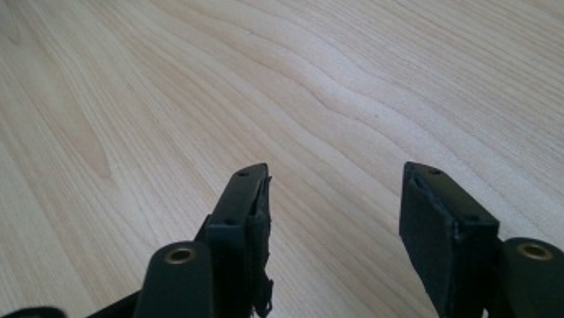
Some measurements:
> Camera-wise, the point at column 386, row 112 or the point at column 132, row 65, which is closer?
point at column 386, row 112
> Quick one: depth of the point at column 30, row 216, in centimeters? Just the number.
20.0
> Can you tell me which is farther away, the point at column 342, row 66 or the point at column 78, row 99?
point at column 78, row 99
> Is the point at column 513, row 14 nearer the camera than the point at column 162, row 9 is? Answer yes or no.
Yes.
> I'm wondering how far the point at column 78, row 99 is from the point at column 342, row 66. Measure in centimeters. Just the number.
15.9
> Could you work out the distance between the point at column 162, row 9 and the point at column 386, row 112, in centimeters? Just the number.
16.1
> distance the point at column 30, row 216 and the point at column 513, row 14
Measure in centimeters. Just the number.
27.2
